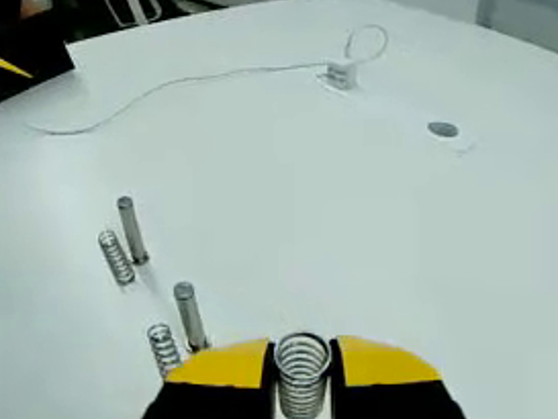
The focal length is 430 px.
> Say which is nearer to the lens: pixel (172, 135) or pixel (317, 309).
pixel (317, 309)
> What's the z-distance of pixel (50, 313) from the camera (meters)? Digits only.
0.281
> is pixel (493, 362) closer than 0.38 m to the camera
Yes or no?
yes
